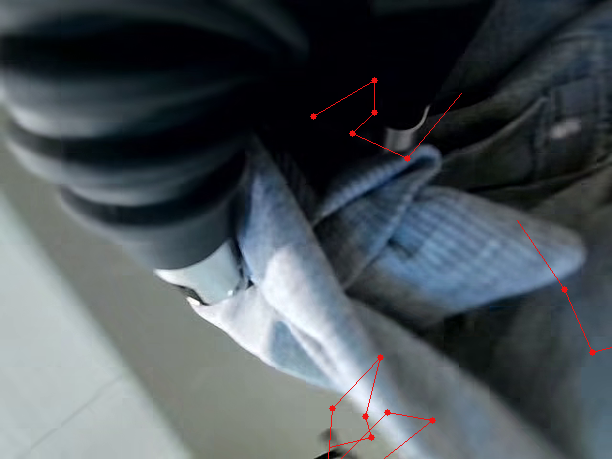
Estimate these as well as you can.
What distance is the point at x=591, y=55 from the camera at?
About 11.6 cm
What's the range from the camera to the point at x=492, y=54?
About 13.3 cm
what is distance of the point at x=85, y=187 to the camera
About 6.7 cm
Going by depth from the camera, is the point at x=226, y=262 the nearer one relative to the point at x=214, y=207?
No
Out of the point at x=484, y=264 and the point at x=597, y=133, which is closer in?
The point at x=484, y=264
